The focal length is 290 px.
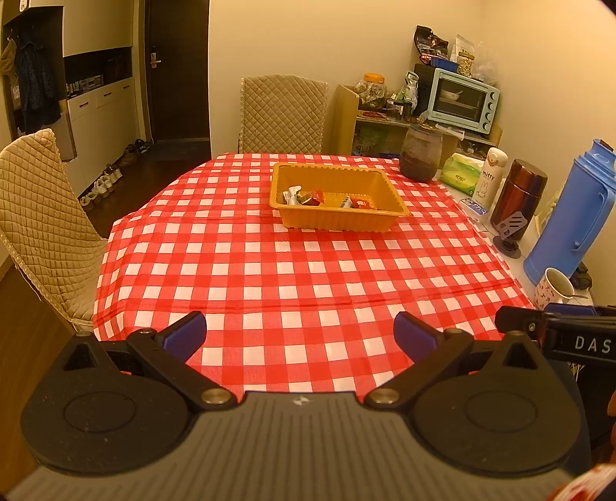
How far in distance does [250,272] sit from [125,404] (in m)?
0.429

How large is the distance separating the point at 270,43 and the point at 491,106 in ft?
4.205

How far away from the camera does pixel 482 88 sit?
1158mm

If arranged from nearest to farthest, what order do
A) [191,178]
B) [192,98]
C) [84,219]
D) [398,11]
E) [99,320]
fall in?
[99,320] → [191,178] → [84,219] → [398,11] → [192,98]

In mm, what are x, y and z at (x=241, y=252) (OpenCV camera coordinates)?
(-105, 16, 511)

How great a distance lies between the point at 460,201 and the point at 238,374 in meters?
0.695

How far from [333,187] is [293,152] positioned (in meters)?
0.827

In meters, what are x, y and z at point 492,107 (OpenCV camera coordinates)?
(1.089, -0.768, 1.217)

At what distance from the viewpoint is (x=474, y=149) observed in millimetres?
1398

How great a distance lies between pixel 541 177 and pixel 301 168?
62.1cm

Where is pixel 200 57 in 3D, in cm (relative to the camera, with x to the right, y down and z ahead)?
(-107.2, -199.7, 248.0)

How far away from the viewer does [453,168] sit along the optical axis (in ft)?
2.653

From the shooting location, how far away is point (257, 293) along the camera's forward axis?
439 mm

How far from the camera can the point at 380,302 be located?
0.438m

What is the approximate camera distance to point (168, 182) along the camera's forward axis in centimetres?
231.0

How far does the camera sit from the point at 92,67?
1779 mm

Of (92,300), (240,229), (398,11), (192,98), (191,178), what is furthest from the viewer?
(192,98)

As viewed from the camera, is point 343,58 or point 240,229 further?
point 343,58

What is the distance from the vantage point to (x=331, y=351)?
366 mm

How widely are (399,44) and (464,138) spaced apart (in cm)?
66.2

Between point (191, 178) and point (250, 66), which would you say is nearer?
point (191, 178)

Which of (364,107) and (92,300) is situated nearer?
(92,300)

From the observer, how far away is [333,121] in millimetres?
1577
